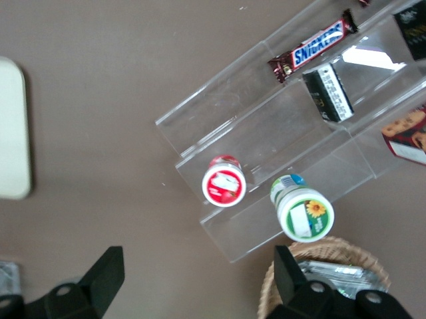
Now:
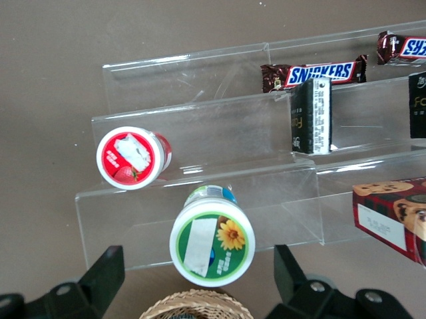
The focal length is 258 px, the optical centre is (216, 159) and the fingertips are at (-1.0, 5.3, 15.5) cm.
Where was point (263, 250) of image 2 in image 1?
[335, 199]
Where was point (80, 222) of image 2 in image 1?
[211, 236]
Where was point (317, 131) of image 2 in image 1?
[336, 104]
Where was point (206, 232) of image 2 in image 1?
[301, 213]
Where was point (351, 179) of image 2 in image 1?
[378, 122]
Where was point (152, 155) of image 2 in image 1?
[237, 178]
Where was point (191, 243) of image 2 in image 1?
[295, 223]
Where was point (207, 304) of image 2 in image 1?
[310, 248]
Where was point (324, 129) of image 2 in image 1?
[341, 100]
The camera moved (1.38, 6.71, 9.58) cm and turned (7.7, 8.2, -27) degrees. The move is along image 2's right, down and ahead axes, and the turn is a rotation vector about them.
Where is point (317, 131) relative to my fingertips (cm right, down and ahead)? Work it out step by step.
Same point in image 1: (336, 104)
Lens distortion: small
With the camera's turn undone = (336, 104) rotated by (-7.7, -8.2, 27) degrees = (297, 188)
Shift in y = 188 - 131 = 57 px
Pixels from centre = 188 - 159 = 29 px
Depth = (focal length · move down - pixels from centre · move ahead) / shift = (258 · 6.71 - 29 · 9.58) / 57 = (1731.18 - 277.82) / 57 = 1453.36 / 57 = 25.5 cm
Right of the camera = (x - centre x) · depth / focal length = (317 - 216) · 25.5 / 258 = 10.0 cm
Down from the camera = (y - centre y) · depth / focal length = (131 - 159) · 25.5 / 258 = -2.8 cm
Offset = (right, down, depth) - fingertips = (10.0, -2.8, 25.5) - (-1.0, 5.3, 15.5) = (11.0, -8.1, 10.0) cm
Would the fingertips close on that exact spot? no
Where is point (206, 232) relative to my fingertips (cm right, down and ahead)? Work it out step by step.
Same point in image 1: (301, 213)
Lens distortion: small
With the camera's turn undone = (301, 213) rotated by (-7.7, -8.2, 27) degrees = (224, 272)
Shift in y = 272 - 232 = 40 px
Pixels from centre = 272 - 159 = 113 px
Depth = (focal length · move down - pixels from centre · move ahead) / shift = (258 · 6.71 - 113 · 9.58) / 40 = (1731.18 - 1082.54) / 40 = 648.64 / 40 = 16.2 cm
Right of the camera = (x - centre x) · depth / focal length = (206 - 216) · 16.2 / 258 = -0.6 cm
Down from the camera = (y - centre y) · depth / focal length = (232 - 159) · 16.2 / 258 = 4.6 cm
Offset = (right, down, depth) - fingertips = (-0.6, 4.6, 16.2) - (-1.0, 5.3, 15.5) = (0.4, -0.7, 0.7) cm
Would the fingertips close on that exact spot? maybe
